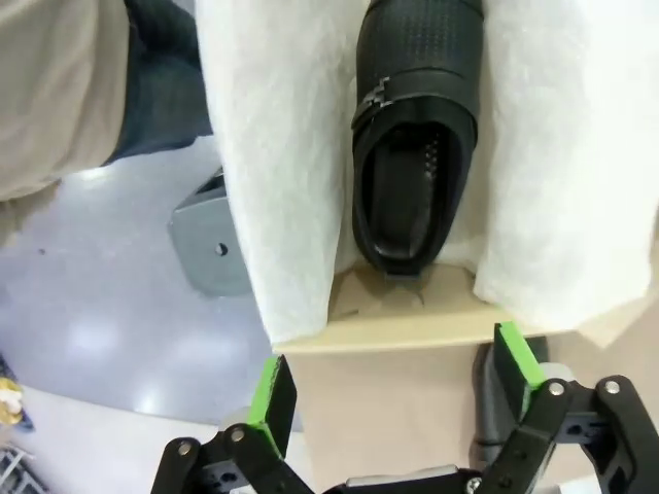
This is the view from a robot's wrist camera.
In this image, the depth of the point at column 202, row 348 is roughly 155.9 cm.
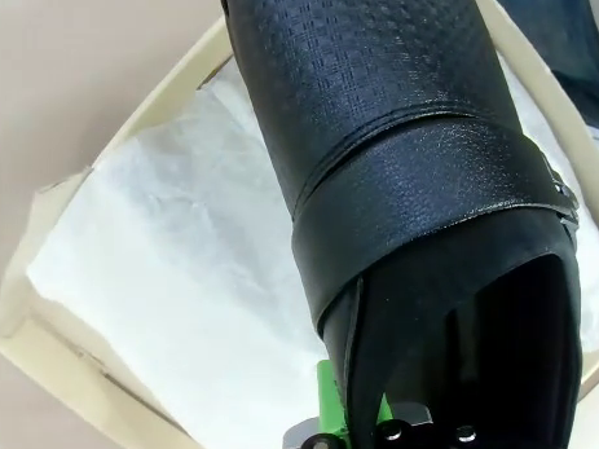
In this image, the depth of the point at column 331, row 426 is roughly 11.7 cm.
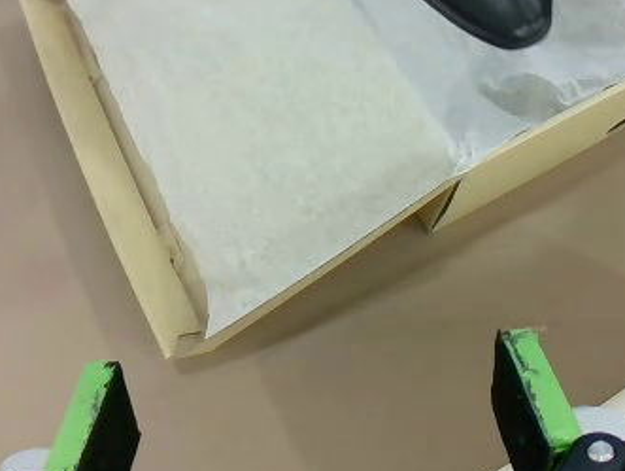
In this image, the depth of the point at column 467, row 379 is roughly 55.5 cm.
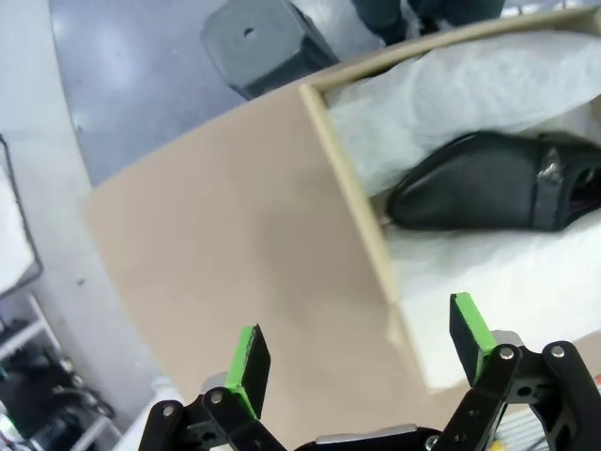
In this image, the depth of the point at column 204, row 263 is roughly 45.2 cm.
